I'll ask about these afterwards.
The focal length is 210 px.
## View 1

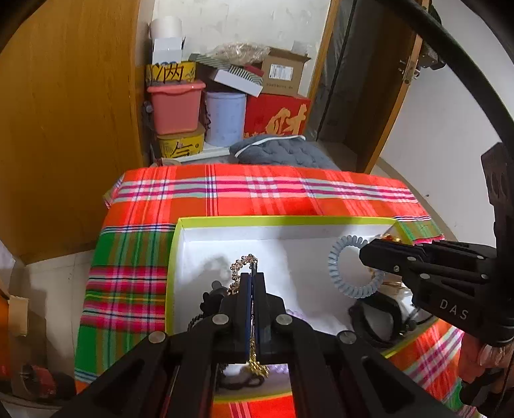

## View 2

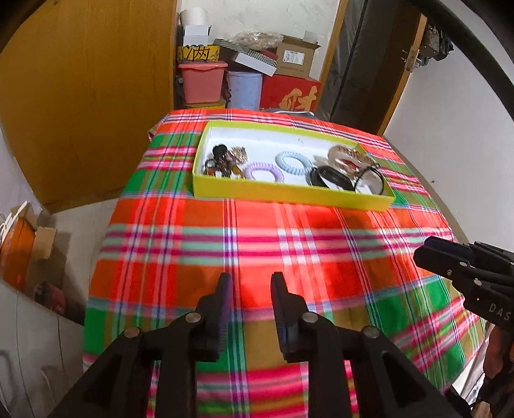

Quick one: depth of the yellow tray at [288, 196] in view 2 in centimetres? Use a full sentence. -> The scene depth at the yellow tray at [288, 196] in view 2 is 24.3cm.
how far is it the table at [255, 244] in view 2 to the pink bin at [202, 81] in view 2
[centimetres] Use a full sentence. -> The estimated distance from the pink bin at [202, 81] in view 2 to the table at [255, 244] in view 2 is 88.4cm.
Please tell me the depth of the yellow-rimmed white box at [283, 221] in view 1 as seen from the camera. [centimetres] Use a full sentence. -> Relative to the camera, the yellow-rimmed white box at [283, 221] in view 1 sits at a depth of 20.7cm.
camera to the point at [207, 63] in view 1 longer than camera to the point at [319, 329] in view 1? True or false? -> True
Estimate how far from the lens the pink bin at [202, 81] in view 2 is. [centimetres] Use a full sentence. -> The pink bin at [202, 81] in view 2 is at a depth of 78.3cm.
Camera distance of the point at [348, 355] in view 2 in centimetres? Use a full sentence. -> The point at [348, 355] in view 2 sits 5.7cm from the camera.
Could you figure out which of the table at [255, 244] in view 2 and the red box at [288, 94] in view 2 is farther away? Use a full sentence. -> Given the table at [255, 244] in view 2 and the red box at [288, 94] in view 2, the farther one from the lens is the red box.
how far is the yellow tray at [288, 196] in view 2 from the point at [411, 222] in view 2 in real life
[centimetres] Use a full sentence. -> The actual distance between the point at [411, 222] in view 2 and the yellow tray at [288, 196] in view 2 is close to 22.8cm.
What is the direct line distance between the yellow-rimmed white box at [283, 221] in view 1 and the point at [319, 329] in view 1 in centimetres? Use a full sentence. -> Between the yellow-rimmed white box at [283, 221] in view 1 and the point at [319, 329] in view 1, the distance is 11.1cm.
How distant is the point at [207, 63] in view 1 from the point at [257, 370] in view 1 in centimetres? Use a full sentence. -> Between the point at [257, 370] in view 1 and the point at [207, 63] in view 1, the distance is 91.1cm.
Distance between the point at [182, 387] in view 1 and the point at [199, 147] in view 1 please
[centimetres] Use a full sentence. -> Measured point to point, the point at [182, 387] in view 1 and the point at [199, 147] in view 1 are 87.9cm apart.
